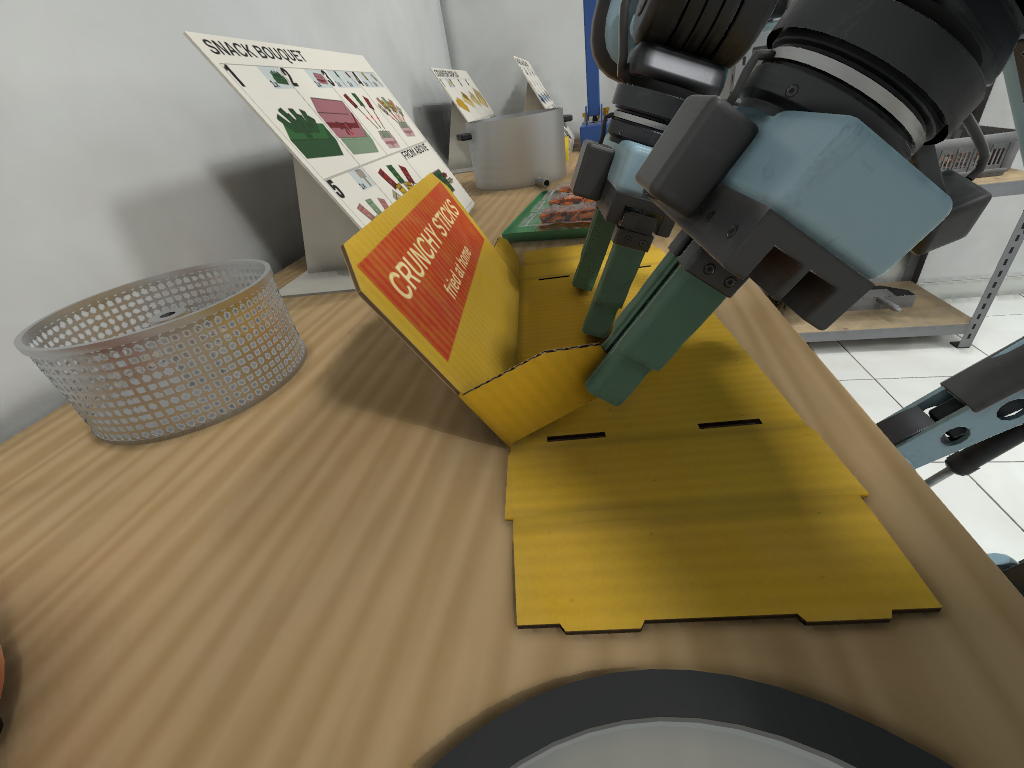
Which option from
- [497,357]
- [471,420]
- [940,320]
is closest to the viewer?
[471,420]

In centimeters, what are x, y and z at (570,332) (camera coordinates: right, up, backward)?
(4.9, 4.3, -36.4)

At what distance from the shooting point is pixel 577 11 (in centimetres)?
149.8

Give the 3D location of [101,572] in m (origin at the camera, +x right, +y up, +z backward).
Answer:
(-0.211, -0.097, -0.224)

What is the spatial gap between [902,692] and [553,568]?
0.118 metres

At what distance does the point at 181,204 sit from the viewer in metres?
0.530

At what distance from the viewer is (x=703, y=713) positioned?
132 millimetres

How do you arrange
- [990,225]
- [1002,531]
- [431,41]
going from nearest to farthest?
[1002,531] < [431,41] < [990,225]

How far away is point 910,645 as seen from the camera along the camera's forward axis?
14.8cm

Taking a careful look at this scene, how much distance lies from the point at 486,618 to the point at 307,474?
0.493 feet

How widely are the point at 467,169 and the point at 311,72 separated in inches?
32.35

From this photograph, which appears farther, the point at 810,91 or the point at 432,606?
the point at 432,606

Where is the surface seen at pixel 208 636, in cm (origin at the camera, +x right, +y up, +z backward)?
(-13.0, -10.8, -18.7)

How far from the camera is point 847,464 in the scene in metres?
0.215

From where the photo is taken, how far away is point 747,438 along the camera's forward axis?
0.235 m

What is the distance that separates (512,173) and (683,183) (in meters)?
0.877

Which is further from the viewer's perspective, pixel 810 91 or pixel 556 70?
pixel 556 70

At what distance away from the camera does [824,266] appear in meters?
0.136

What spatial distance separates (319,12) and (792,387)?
41.25 inches

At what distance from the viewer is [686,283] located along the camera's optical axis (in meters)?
0.181

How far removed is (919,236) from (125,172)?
2.164ft

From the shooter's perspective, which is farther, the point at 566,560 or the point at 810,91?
the point at 566,560

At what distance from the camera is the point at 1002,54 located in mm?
137
